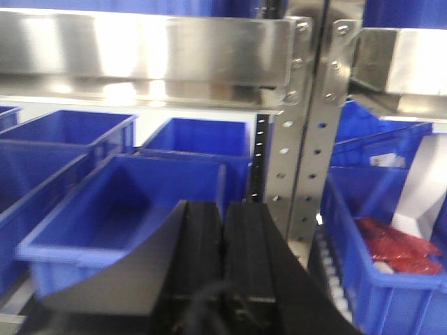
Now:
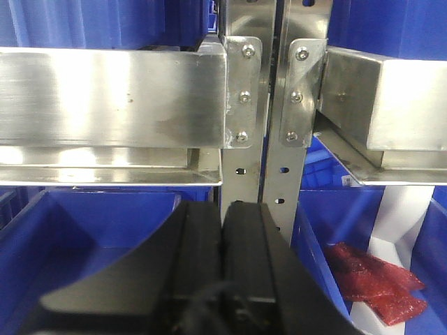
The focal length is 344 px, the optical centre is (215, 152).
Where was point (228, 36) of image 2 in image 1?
[287, 16]
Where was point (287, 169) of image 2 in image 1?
[324, 125]
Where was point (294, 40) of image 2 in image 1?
[336, 21]
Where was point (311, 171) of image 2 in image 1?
[343, 150]
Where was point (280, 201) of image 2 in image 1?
[317, 152]
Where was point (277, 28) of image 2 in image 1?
[324, 12]
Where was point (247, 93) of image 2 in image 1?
[299, 59]
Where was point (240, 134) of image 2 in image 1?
[291, 92]
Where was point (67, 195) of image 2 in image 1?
[130, 160]
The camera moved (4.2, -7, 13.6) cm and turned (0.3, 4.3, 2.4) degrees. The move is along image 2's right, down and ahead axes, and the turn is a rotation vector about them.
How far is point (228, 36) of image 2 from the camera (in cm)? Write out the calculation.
Match in image 1: (287, 16)
Lens distortion: small
With the camera's turn undone = (287, 16) rotated by (-0.3, -4.3, -2.4) degrees = (255, 17)
Parallax in x = 255 - 228 = 27 px
Pixels from centre = 255 - 215 = 40 px
Depth = (focal length · move right - pixels from centre · move ahead) / parallax = (344 · 4.2 - 40 · 13.6) / 27 = (1444.8 - 544) / 27 = 900.8 / 27 = 33.4 cm
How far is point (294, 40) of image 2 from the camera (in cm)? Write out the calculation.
Match in image 1: (336, 21)
Lens distortion: small
With the camera's turn undone = (336, 21) rotated by (-0.3, -4.3, -2.4) degrees = (302, 22)
Parallax in y = 22 - 40 = -18 px
Pixels from centre = 22 - 152 = -130 px
Depth = (focal length · move down - pixels from centre · move ahead) / parallax = (344 · (-7) - (-130) · 13.6) / (-18) = (-2408 - (-1768)) / (-18) = -640 / (-18) = 35.6 cm
